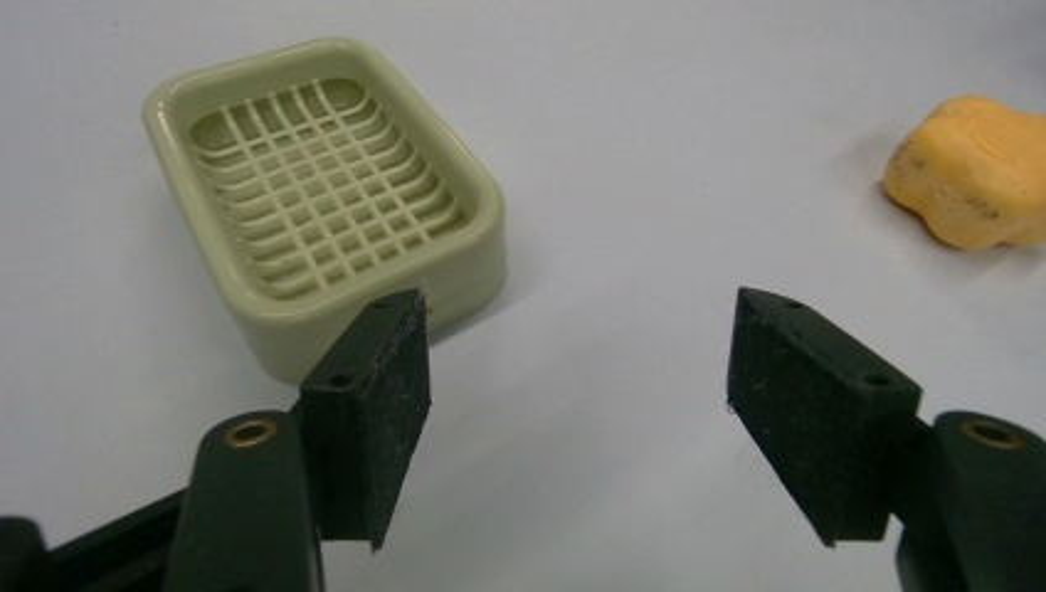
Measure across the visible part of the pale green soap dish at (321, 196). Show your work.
Actual span ≈ 8.3 cm
Edges: (204, 253), (453, 134)
Span in pixels = sqrt((453 - 204)^2 + (253 - 134)^2) = 276 px
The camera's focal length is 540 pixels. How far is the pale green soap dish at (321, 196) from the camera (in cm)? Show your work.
Depth = focal length * actual span / span in pixels = 540 * 8.3 / 276 = 16.2 cm
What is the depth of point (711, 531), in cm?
14.2
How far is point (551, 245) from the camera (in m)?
0.20
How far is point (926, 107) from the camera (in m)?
0.26
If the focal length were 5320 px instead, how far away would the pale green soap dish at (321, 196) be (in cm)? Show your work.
Depth = focal length * actual span / span in pixels = 5320 * 8.3 / 276 = 160.0 cm
